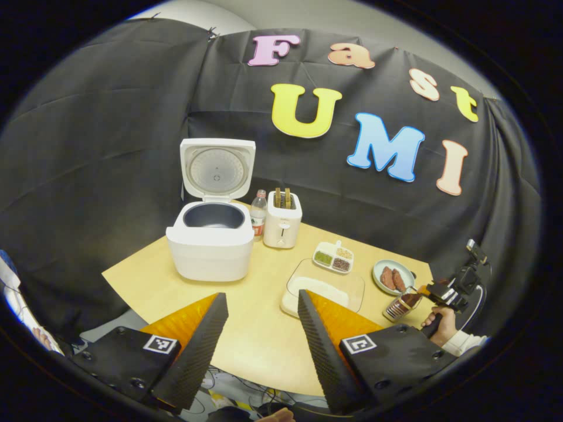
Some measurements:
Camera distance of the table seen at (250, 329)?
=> 40.1 cm, roughly.
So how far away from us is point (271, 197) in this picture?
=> The camera is 81.0 cm from point (271, 197).
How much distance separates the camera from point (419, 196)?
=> I'd say 76.0 cm.
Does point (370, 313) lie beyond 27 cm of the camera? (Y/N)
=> Y.
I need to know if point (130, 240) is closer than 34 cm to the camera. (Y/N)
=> N.
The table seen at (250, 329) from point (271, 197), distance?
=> Around 59.2 cm, point to point.
